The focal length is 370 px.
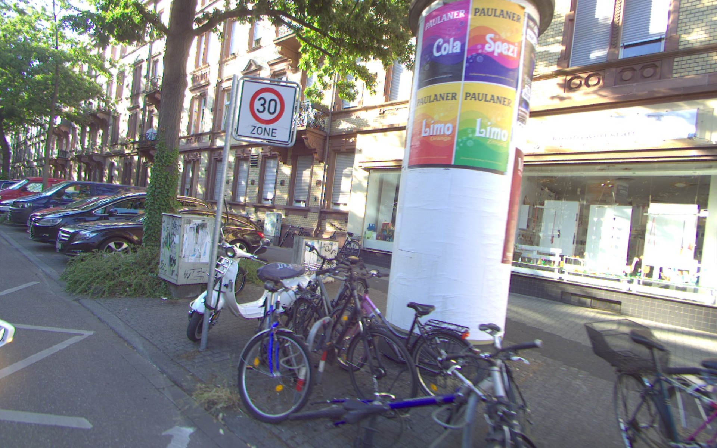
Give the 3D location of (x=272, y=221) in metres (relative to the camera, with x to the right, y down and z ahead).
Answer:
(-3.72, -0.50, 15.66)

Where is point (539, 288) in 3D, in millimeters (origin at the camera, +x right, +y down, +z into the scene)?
(4371, 1288, 8991)

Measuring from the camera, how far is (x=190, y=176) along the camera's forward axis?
71.0 ft

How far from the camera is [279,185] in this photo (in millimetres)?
16335

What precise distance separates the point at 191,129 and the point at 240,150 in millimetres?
6100

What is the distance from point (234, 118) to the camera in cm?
380

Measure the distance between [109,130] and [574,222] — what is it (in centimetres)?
3698

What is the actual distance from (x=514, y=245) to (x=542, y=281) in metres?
5.78

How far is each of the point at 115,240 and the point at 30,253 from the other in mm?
2921

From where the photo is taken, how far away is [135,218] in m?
9.62

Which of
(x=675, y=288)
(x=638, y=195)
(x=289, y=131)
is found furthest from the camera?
(x=638, y=195)

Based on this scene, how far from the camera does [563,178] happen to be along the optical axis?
11.0m

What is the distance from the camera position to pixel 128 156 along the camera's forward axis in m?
28.6

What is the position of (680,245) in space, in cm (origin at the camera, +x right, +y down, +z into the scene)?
(691, 23, 793)

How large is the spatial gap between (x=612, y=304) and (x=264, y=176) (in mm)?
14283

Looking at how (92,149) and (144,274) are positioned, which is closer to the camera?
(144,274)

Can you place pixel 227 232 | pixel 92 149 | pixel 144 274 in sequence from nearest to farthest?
1. pixel 144 274
2. pixel 227 232
3. pixel 92 149

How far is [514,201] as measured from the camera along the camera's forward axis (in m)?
3.99

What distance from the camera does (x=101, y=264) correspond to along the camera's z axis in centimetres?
617

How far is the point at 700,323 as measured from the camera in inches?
280

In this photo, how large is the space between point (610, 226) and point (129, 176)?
3161 centimetres

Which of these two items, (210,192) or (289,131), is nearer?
(289,131)
